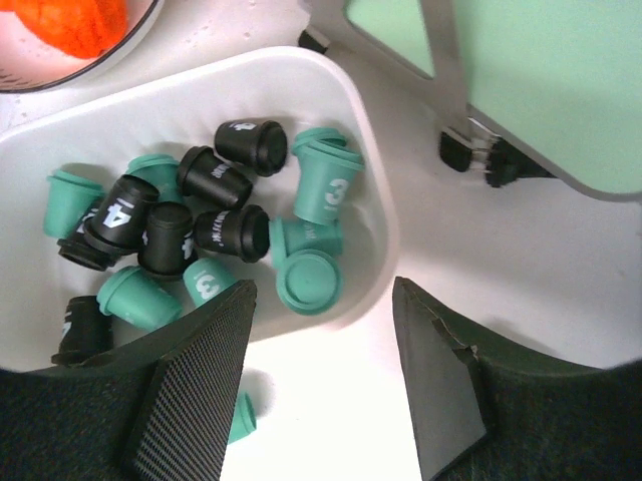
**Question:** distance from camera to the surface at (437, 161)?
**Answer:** 26.1 cm

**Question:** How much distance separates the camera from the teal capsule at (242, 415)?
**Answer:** 22.3 cm

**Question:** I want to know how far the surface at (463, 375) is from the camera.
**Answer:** 7.2 cm

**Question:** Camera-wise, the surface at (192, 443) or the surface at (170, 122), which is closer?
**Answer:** the surface at (192, 443)

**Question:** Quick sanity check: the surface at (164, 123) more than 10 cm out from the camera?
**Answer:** yes

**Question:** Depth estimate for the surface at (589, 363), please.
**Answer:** 22.6 cm

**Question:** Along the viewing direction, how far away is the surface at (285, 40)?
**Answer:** 29.5 cm

